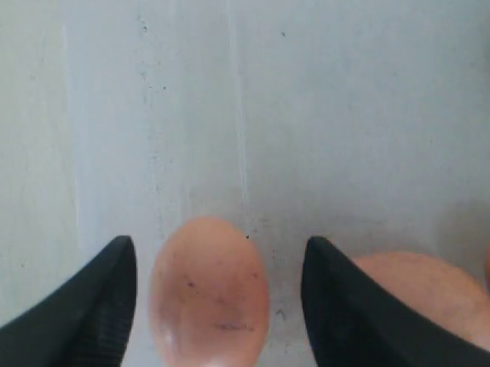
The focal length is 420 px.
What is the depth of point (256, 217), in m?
0.174
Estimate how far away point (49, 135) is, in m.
0.187
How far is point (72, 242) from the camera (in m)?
0.185
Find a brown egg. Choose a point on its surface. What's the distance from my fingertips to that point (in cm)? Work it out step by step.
Where the fingertips would meet: pixel (220, 266), depth ≈ 12.0 cm
Brown egg: pixel (210, 299), depth ≈ 13.1 cm
Ahead = object depth − fingertip depth = 13.1 − 12.0 = 1.1 cm
Right of the fingertips ≈ -0.3 cm
Down from the fingertips ≈ 1.3 cm
Total distance = √(ahead² + right² + down²) = √(1.1² + (-0.3)² + 1.3²) = 1.7 cm
